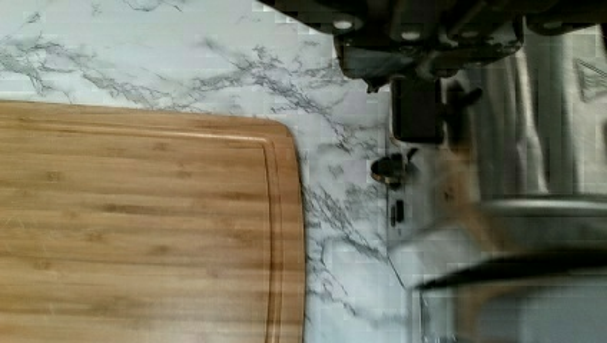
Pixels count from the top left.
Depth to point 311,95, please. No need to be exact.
40 cm

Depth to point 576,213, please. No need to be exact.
19 cm

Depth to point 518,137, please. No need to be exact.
20 cm

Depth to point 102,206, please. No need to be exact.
34 cm

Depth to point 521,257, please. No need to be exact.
20 cm

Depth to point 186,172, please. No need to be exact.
35 cm

